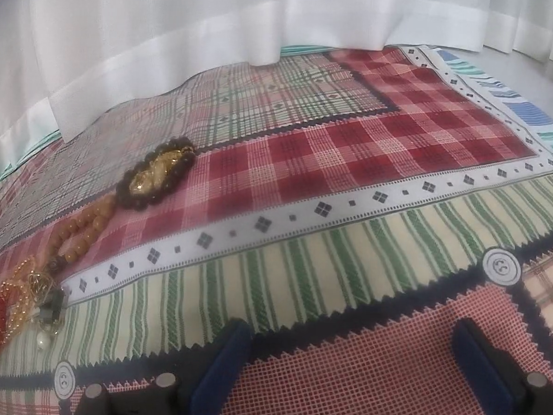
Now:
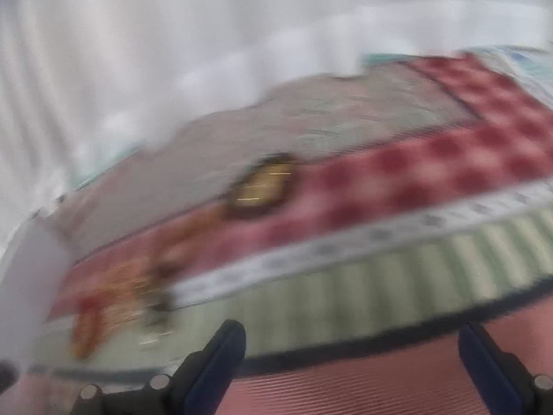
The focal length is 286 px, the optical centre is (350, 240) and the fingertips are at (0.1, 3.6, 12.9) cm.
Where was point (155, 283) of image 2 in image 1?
[49, 279]
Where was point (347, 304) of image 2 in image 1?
[224, 299]
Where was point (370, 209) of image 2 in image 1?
[262, 196]
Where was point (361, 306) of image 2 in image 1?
[238, 301]
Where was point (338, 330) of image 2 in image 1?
[214, 328]
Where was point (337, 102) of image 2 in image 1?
[247, 89]
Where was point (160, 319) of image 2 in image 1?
[52, 318]
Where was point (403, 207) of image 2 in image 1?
[297, 195]
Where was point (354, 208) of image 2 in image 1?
[246, 195]
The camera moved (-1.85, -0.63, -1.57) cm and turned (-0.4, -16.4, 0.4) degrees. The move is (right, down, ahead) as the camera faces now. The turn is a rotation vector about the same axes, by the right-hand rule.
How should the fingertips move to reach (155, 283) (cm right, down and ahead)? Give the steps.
In image 1: (49, 279)
Lens distortion: too large to triangulate
Depth by eye ≈ 19.1 cm
Right of the camera ≈ -15.8 cm
Down from the camera ≈ 3.5 cm
From the fingertips = (right, down, depth) - fingertips = (-15.8, 3.5, 19.1) - (0.1, 3.6, 12.9) = (-15.9, -0.1, 6.2) cm
Between the fingers? no
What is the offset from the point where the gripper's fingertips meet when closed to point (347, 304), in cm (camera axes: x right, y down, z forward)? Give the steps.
In image 1: (224, 299)
Lens distortion: too large to triangulate
Depth by eye ≈ 14.5 cm
Right of the camera = (x - centre x) × depth / focal length = (347 - 350) × 14.5 / 286 = -0.2 cm
Down from the camera = (y - centre y) × depth / focal length = (304 - 240) × 14.5 / 286 = 3.2 cm
From the fingertips = (right, down, depth) - fingertips = (-0.2, 3.2, 14.5) - (0.1, 3.6, 12.9) = (-0.3, -0.4, 1.6) cm
Between the fingers? no
